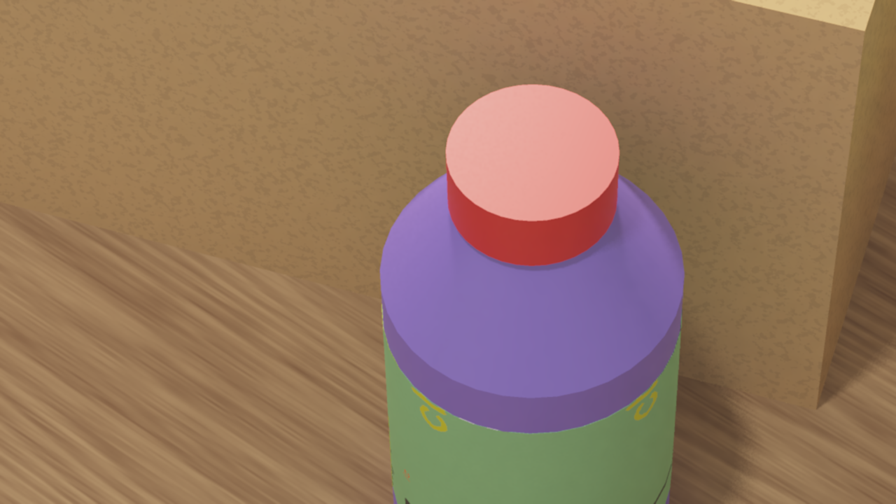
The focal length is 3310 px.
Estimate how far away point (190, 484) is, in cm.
67.1
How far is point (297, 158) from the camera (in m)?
0.667
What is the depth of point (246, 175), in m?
0.677
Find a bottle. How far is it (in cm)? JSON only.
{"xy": [531, 316], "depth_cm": 58.0}
